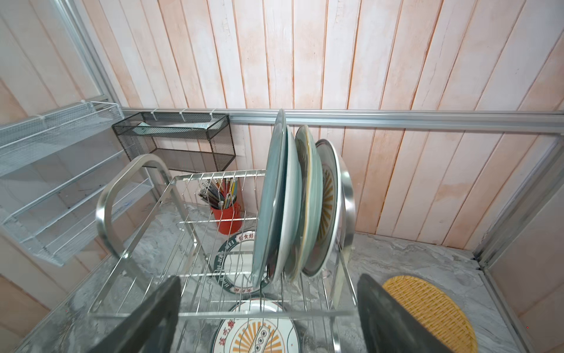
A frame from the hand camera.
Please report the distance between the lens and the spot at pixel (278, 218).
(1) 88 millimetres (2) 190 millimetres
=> (2) 190 millimetres
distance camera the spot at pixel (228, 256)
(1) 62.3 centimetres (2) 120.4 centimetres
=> (1) 62.3 centimetres
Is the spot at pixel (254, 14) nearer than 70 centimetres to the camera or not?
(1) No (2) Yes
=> (2) Yes
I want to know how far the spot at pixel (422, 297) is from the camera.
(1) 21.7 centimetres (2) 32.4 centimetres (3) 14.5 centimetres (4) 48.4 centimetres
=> (4) 48.4 centimetres
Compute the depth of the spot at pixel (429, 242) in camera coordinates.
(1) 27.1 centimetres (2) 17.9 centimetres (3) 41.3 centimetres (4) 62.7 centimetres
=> (4) 62.7 centimetres
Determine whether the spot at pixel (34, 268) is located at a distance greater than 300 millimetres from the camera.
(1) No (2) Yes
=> (2) Yes
